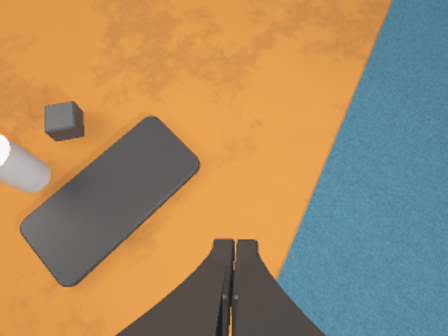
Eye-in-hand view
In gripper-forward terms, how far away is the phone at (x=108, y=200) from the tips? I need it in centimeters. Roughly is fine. 20 cm
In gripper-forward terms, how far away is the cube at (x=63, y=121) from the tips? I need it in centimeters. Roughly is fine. 22 cm
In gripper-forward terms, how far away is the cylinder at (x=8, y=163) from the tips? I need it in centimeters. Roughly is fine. 16 cm
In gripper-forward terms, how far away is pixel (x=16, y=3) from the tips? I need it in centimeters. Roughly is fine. 32 cm
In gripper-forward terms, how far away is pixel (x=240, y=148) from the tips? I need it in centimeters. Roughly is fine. 24 cm
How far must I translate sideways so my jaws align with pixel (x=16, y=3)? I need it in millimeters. left: 256 mm
